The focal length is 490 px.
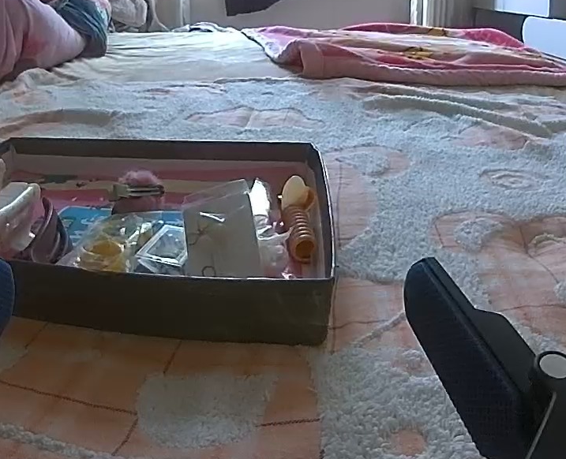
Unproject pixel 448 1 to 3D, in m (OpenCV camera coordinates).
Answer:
(1.073, -1.333, 2.633)

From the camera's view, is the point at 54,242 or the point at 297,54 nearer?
the point at 54,242

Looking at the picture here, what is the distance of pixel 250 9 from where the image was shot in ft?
8.80

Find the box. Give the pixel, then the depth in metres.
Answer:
[182, 304], 0.231 metres

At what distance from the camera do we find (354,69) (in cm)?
83.4

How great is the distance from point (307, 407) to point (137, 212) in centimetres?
20.8

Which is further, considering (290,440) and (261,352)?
(261,352)

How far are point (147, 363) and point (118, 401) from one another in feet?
0.10

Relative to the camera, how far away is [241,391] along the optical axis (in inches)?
8.11

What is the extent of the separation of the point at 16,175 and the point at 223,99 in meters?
0.36

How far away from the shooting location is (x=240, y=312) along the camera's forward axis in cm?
23.3

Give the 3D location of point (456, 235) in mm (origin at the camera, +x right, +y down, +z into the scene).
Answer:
(130, 9, 349)

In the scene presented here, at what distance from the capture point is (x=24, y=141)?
427mm

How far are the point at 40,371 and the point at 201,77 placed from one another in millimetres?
780

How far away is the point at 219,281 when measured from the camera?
225 mm

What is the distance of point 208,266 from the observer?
24.7 cm

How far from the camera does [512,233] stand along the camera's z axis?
34.8 cm

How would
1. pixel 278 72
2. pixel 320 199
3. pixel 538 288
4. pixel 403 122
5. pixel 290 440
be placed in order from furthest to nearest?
1. pixel 278 72
2. pixel 403 122
3. pixel 320 199
4. pixel 538 288
5. pixel 290 440
